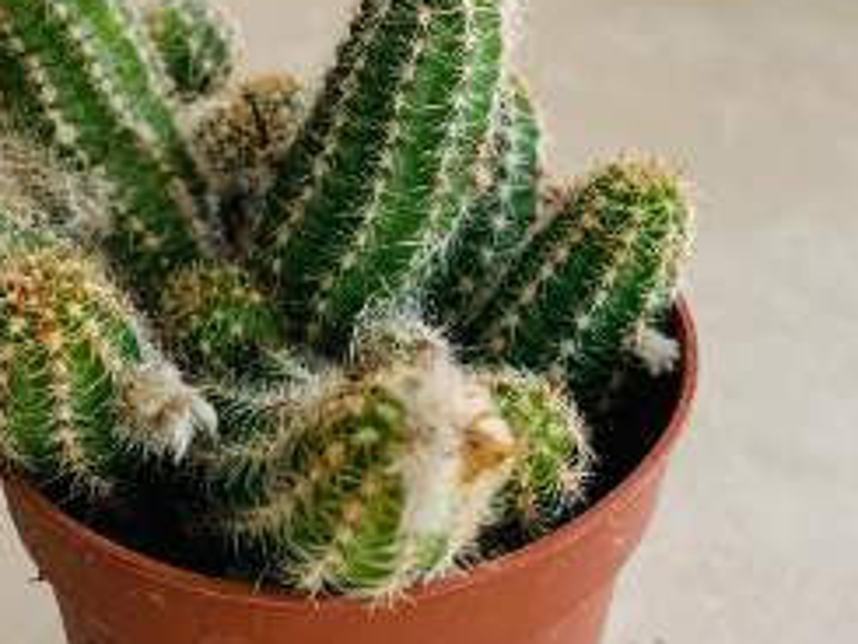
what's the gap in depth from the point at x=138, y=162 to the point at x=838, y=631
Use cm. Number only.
5.5
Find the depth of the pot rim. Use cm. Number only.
20.3
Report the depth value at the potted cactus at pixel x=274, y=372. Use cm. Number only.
22.0
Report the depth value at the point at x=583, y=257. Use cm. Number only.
21.9
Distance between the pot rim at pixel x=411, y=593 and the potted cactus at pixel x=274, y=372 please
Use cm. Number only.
2.8
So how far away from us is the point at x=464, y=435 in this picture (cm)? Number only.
18.2
